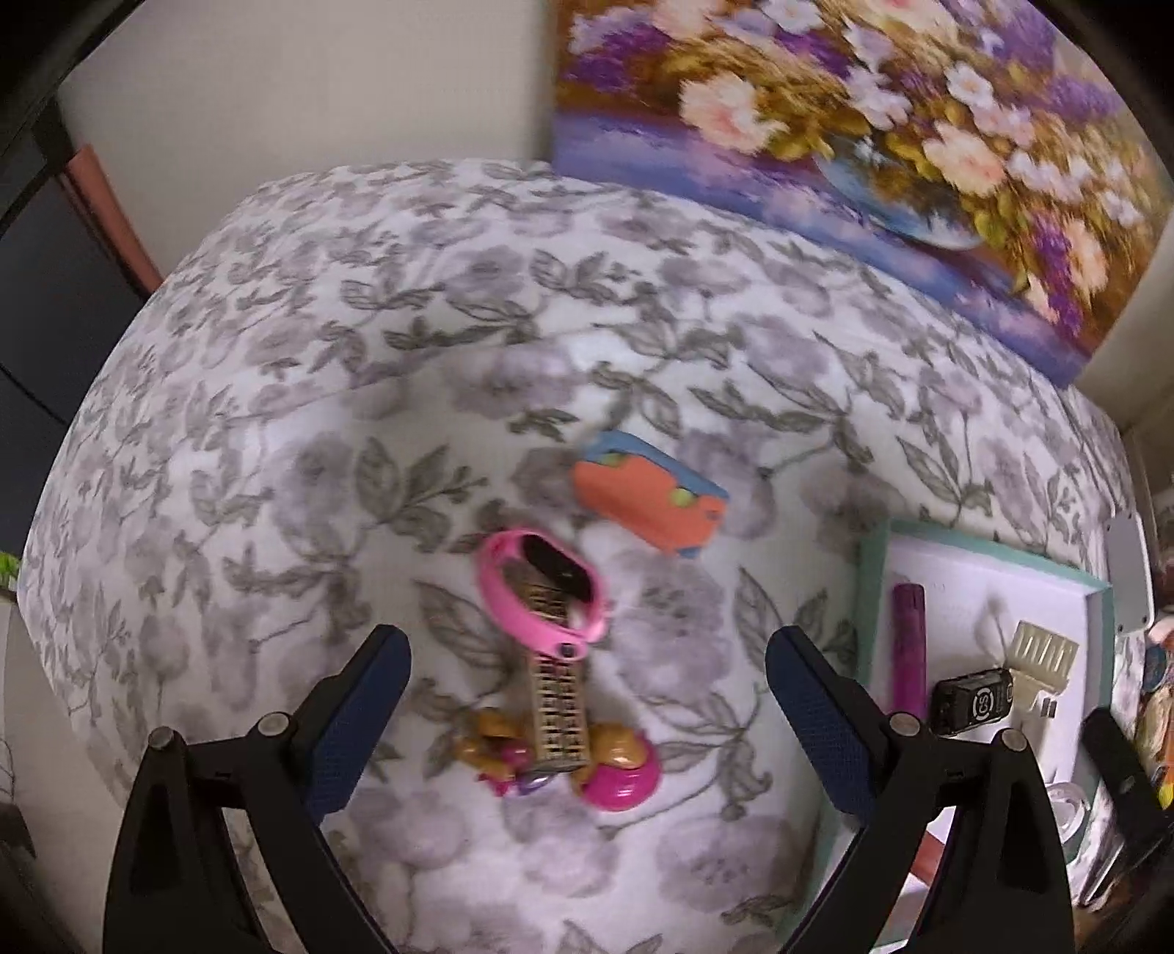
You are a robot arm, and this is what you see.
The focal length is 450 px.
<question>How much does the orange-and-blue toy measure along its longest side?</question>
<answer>0.071 m</answer>
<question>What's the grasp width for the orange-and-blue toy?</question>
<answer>0.040 m</answer>
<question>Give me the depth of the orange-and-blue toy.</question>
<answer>0.205 m</answer>
